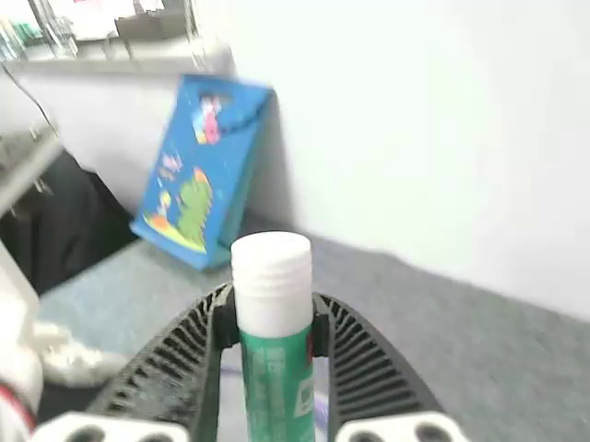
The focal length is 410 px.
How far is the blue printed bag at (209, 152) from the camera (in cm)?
59.6
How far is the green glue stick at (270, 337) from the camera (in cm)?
11.3
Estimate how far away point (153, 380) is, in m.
0.085
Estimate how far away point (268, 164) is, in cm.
64.1
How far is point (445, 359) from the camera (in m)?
0.418
